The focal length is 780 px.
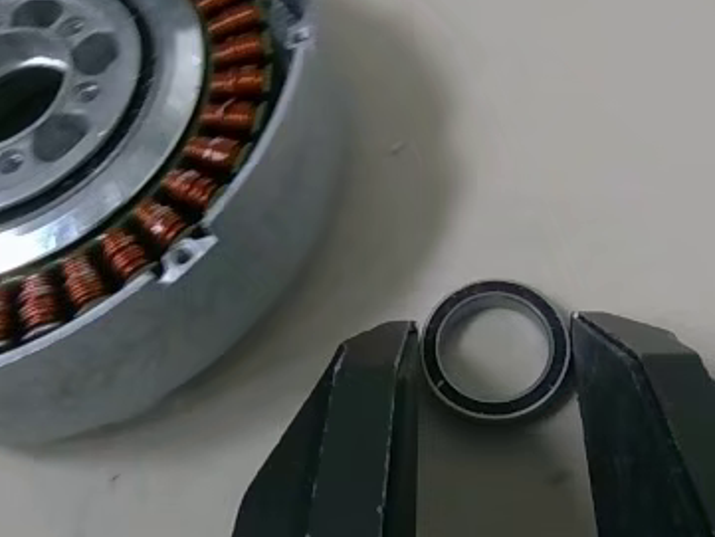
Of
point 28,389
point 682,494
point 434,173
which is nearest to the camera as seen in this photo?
point 682,494

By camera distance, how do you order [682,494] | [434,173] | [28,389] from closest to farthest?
[682,494]
[28,389]
[434,173]

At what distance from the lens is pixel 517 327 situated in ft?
0.365

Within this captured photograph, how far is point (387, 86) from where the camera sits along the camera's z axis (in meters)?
0.138

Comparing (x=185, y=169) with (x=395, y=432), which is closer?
(x=395, y=432)

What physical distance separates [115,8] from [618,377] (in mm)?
90

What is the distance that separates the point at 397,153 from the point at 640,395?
2.67 inches

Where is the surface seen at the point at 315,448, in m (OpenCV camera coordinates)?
(-0.004, 0.017, 0.072)

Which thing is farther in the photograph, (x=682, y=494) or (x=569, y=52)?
(x=569, y=52)

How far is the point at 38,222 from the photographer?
105 mm

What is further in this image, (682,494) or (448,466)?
(448,466)

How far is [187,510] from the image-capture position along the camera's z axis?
0.110 meters

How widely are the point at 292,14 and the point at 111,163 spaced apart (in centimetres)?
3.4

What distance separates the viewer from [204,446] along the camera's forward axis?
0.373 ft

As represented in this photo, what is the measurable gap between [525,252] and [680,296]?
0.023m

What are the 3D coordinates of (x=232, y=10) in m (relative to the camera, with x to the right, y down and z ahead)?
(-0.019, -0.039, 0.118)

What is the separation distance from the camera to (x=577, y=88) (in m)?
0.130

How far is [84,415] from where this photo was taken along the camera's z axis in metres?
0.104

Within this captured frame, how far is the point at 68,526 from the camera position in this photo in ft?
0.370

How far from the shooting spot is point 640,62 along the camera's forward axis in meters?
0.131

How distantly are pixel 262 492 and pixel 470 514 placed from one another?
40 mm

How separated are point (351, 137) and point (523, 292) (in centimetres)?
4.2

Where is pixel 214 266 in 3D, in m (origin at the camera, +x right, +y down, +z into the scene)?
(-0.017, 0.000, 0.097)
